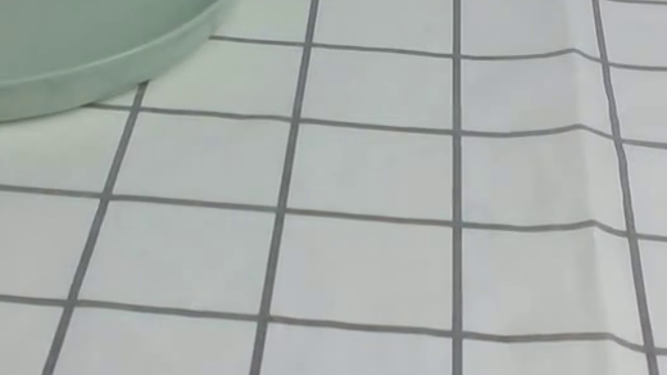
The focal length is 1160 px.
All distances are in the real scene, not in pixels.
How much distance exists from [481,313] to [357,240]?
0.04m

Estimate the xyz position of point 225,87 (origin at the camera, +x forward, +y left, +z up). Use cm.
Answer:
(33.7, 3.1, 2.9)

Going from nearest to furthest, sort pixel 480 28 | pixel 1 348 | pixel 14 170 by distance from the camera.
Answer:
pixel 1 348
pixel 14 170
pixel 480 28

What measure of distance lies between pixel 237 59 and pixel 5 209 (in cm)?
8.7

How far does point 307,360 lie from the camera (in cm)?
26.0

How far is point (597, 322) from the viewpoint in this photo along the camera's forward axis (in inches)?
10.57

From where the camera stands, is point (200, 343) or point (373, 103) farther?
point (373, 103)

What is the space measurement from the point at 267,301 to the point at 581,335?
0.240ft

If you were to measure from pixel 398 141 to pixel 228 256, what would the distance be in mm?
60

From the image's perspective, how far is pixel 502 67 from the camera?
338mm

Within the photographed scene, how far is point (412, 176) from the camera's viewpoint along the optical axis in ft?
1.00

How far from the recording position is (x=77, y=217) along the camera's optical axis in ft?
0.97

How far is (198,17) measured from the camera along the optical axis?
13.30 inches

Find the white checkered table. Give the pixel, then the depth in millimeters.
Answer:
(384, 270), 281 millimeters

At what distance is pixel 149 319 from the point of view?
26.9 cm

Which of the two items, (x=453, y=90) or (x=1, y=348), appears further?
(x=453, y=90)

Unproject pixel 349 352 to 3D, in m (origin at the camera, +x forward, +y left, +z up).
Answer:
(0.262, -0.004, -0.037)

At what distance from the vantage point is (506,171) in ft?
1.01
